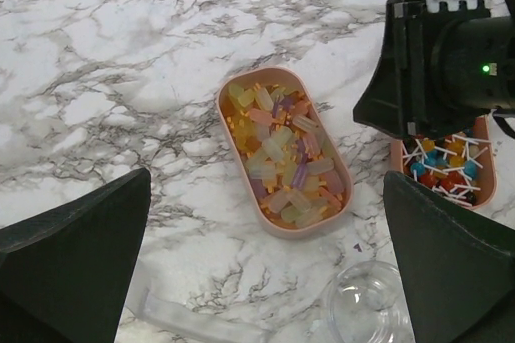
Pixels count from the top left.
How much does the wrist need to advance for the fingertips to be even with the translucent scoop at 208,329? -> 0.9 centimeters
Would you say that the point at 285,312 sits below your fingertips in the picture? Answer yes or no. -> yes
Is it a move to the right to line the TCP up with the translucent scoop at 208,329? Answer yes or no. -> no
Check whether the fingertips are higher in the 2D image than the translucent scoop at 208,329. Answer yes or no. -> yes
